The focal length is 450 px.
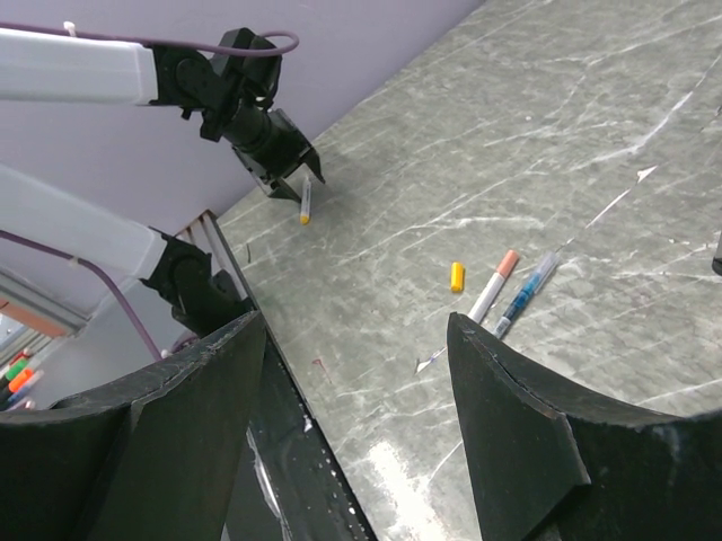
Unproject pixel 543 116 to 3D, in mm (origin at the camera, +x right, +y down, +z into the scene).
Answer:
(222, -194, 564)

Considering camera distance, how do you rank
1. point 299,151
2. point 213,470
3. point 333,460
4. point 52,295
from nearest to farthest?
point 213,470 → point 333,460 → point 299,151 → point 52,295

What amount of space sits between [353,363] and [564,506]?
41.6 cm

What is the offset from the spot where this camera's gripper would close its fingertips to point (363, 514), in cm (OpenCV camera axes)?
(0.1, 19.1, 22.5)

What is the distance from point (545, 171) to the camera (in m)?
0.51

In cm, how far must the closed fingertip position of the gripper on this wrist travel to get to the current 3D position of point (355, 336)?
34.7

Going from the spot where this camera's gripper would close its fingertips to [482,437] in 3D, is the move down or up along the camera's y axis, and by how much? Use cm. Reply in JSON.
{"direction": "down", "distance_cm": 2.1}

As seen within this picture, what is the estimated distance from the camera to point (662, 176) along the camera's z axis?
1.425 feet

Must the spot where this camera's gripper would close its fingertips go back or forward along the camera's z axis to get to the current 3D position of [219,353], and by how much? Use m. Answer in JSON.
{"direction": "back", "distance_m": 0.044}

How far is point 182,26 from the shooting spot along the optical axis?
2.116 ft

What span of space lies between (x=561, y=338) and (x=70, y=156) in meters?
0.72

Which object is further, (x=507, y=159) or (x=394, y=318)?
(x=507, y=159)

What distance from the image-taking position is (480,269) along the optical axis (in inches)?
18.44

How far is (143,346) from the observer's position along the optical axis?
0.65m

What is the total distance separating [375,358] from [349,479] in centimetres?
11.8

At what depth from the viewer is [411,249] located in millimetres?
530

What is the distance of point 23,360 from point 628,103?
40.70 inches

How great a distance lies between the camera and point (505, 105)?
61.1 cm

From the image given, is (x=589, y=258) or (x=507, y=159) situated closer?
(x=589, y=258)

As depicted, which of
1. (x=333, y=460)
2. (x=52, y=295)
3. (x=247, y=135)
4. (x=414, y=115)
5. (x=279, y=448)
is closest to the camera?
(x=333, y=460)

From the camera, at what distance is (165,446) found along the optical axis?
0.08 m

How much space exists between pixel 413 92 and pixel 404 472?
0.59 m

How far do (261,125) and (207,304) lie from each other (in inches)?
9.09

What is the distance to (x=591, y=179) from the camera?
0.47 meters

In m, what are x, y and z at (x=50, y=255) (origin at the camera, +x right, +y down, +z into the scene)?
(-0.524, -0.021, 0.719)

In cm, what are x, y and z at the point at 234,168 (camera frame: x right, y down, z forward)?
(-24.4, -18.0, 79.8)

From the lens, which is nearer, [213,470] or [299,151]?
[213,470]
